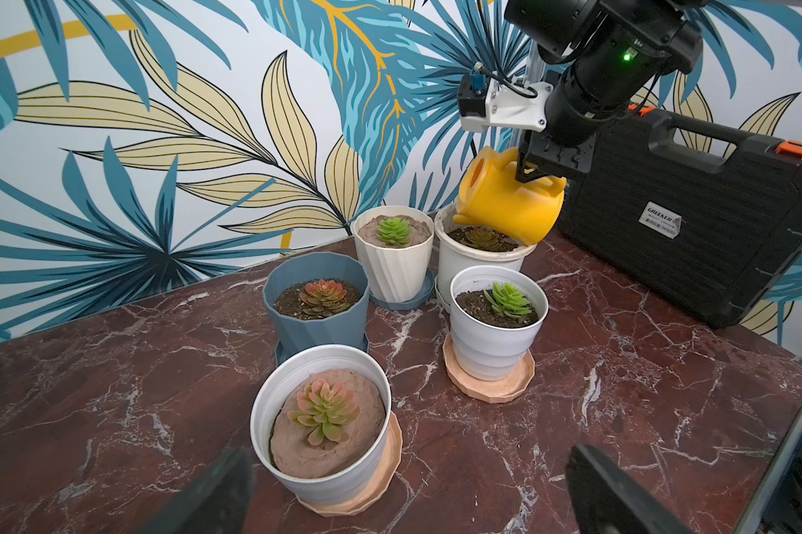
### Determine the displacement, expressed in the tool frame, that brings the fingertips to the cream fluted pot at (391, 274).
left: 0.028 m, then down: 0.160 m, then forward: 0.417 m

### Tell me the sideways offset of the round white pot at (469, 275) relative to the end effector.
right: 0.091 m

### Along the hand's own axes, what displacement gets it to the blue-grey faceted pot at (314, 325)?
left: 0.110 m, then down: 0.141 m, then forward: 0.257 m

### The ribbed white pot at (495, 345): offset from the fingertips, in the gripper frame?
right: 0.108 m, then down: 0.177 m, then forward: 0.269 m

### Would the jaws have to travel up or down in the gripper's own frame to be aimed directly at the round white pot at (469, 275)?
down

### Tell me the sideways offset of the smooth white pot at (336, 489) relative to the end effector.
left: 0.063 m

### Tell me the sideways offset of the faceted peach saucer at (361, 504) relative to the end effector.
left: 0.051 m

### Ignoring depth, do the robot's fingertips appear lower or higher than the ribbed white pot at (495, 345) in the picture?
lower

